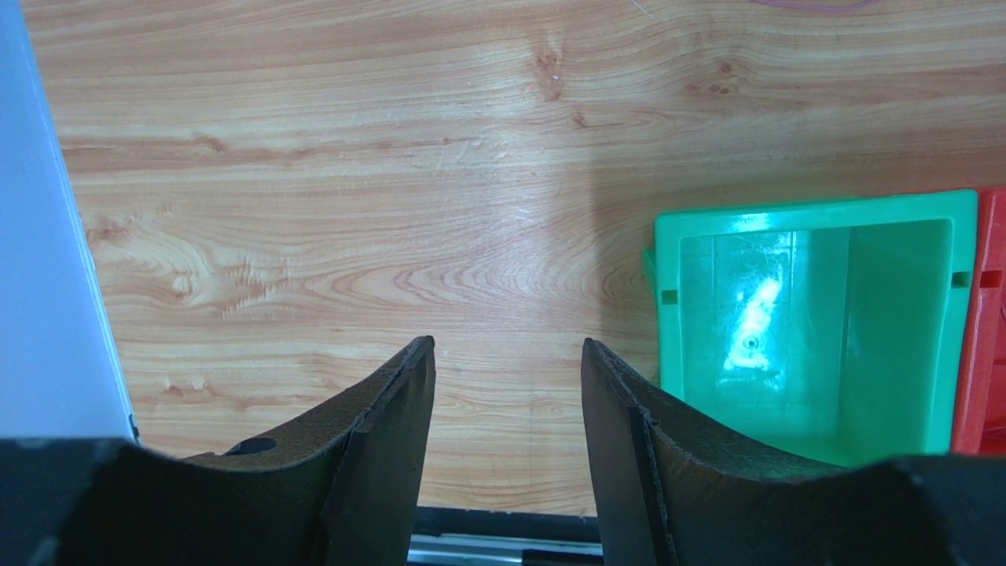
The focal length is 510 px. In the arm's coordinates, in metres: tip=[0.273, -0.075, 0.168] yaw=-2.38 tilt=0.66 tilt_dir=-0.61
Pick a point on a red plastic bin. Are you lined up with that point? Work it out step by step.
Red plastic bin: pixel (979, 406)
Going straight down, the gripper lands at: (550, 258)
Gap right in the image ≈ 0.186 m
Gap up in the image ≈ -0.042 m
Image right, in the arm's axes = (cos(yaw), sin(yaw)) = (cos(-2.38), sin(-2.38)) = (-0.724, -0.690)
Image up, in the arm's axes = (-sin(yaw), cos(yaw)) = (0.690, -0.724)
Move = gap right · image right + gap up · image up = 0.186 · (-0.724, -0.690) + (-0.042) · (0.690, -0.724) = (-0.164, -0.098) m
Goal = tip + move = (0.273, -0.075) + (-0.164, -0.098) = (0.109, -0.173) m
Length of the move = √((-0.164)² + (-0.098)²) = 0.191 m
Lined up (within 0.02 m)? 0.191 ≥ 0.02, so no
